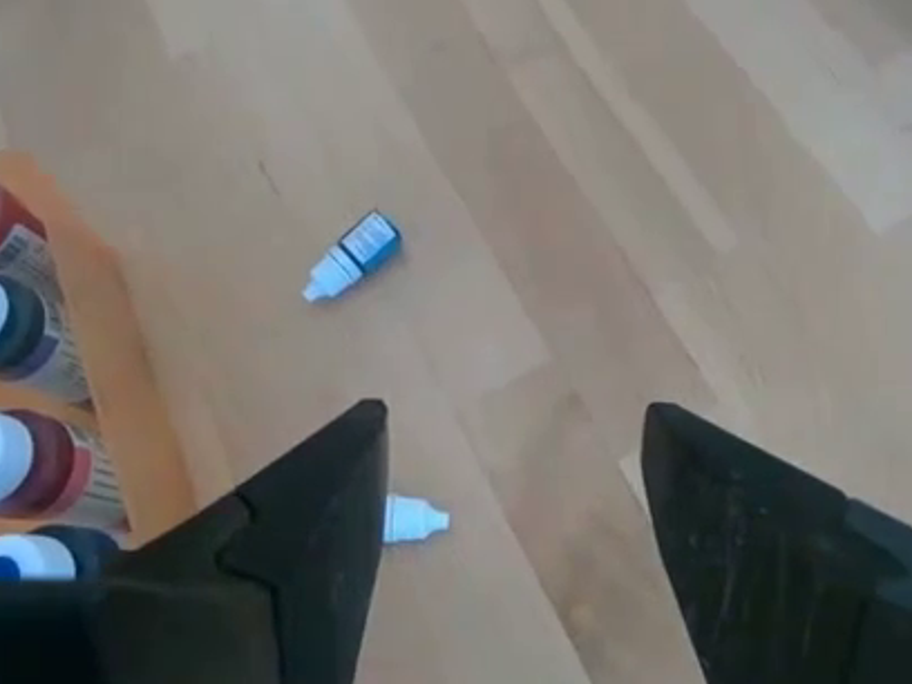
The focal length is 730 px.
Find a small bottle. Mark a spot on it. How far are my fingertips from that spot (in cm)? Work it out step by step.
Where the fingertips would meet: pixel (520, 449), depth ≈ 10.9 cm
Small bottle: pixel (367, 247), depth ≈ 30.6 cm
Forward = object depth - fingertip depth = 30.6 - 10.9 = 19.7 cm
Right of the fingertips ≈ -4.5 cm
Down from the fingertips ≈ -5.2 cm
Straight-line distance = √(forward² + right² + down²) = √(19.7² + (-4.5)² + (-5.2)²) = 20.9 cm
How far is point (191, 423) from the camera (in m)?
0.309
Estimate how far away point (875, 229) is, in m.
0.297
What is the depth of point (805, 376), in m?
0.282
